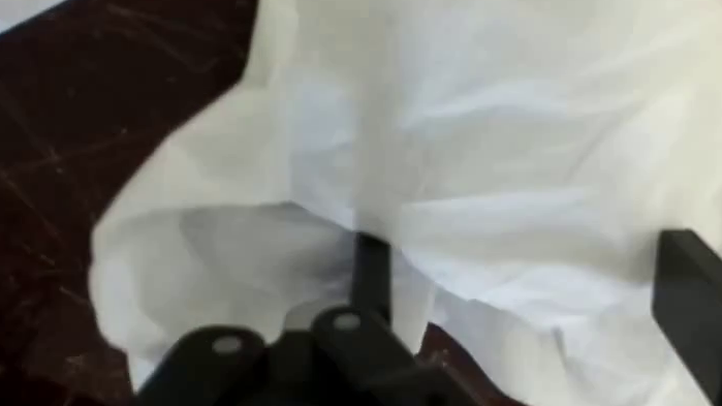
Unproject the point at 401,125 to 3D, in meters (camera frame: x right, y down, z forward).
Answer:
(0.008, -0.014, 0.141)

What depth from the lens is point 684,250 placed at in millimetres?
150

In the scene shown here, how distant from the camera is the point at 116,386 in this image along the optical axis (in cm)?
19.9

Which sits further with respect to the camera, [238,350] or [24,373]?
[24,373]

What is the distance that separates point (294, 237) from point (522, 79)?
0.056m

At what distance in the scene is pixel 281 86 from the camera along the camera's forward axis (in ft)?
0.456

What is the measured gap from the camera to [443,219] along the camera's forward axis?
149 millimetres

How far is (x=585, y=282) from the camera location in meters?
0.160

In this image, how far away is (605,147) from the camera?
0.143 meters

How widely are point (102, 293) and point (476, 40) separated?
0.085 meters

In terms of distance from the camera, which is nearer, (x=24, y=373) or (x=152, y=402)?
(x=152, y=402)

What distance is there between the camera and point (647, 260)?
0.159 meters

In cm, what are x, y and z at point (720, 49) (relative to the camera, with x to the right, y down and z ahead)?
(6.8, -2.9, 13.9)

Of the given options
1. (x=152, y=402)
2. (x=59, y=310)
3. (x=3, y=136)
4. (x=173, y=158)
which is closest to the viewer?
(x=152, y=402)

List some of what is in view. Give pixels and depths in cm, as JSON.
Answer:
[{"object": "crumpled white tissue", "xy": [530, 40], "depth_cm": 13.1}]

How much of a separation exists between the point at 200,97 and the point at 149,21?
18mm

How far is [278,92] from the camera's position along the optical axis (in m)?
0.139

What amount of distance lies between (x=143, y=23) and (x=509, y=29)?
0.073 metres
